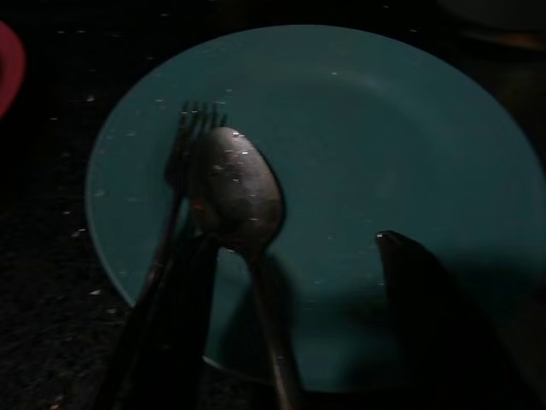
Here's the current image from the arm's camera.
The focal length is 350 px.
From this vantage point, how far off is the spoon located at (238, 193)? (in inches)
I'd estimate 6.2 in.
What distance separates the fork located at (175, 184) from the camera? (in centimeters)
Around 16.1 cm.
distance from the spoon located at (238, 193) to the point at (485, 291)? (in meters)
Estimated: 0.108 m.
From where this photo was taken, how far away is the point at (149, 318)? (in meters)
Maybe 0.067 m.
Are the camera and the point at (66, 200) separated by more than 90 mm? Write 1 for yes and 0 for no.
1
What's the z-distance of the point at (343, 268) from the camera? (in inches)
About 5.8 in from the camera.
